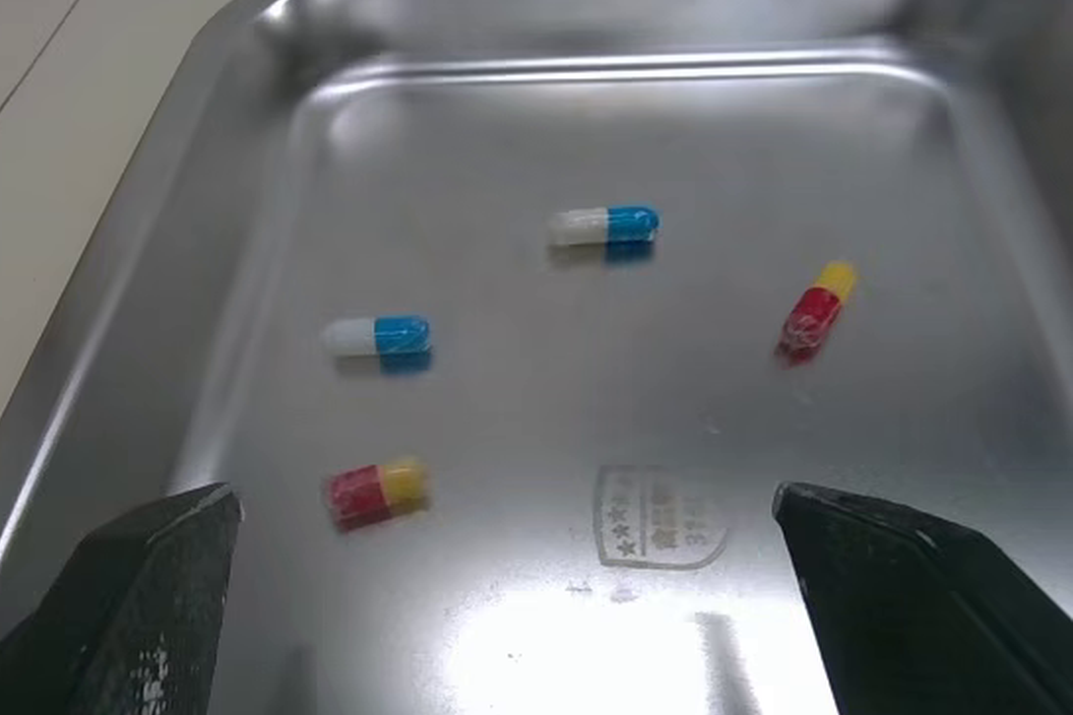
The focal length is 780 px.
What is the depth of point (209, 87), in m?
0.184
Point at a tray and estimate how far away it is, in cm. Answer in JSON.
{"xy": [479, 704], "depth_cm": 11.9}
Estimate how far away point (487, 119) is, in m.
0.201
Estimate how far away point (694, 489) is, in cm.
13.6
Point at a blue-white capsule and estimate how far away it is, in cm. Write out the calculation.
Position in the image: (603, 225)
Edge pixels: (549, 228), (658, 223)
Size in pixels = sqrt((658 - 549)^2 + (228 - 223)^2) = 109 px
Actual size ≈ 2.3 cm
Distance from the camera = focal length * actual size / size in pixels = 780 * 2.3 / 109 = 16.5 cm
